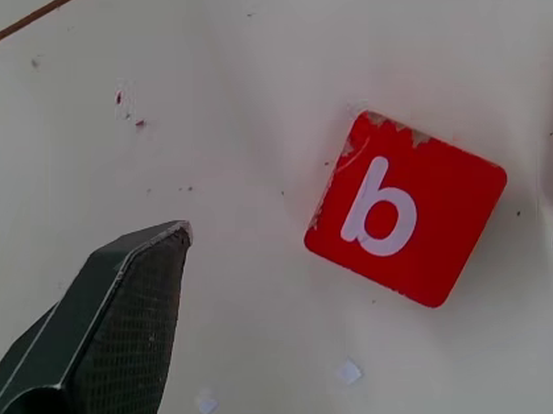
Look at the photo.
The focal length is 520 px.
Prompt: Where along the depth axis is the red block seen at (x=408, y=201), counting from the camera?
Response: 0.108 m

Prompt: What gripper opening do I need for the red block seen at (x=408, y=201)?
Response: 0.033 m

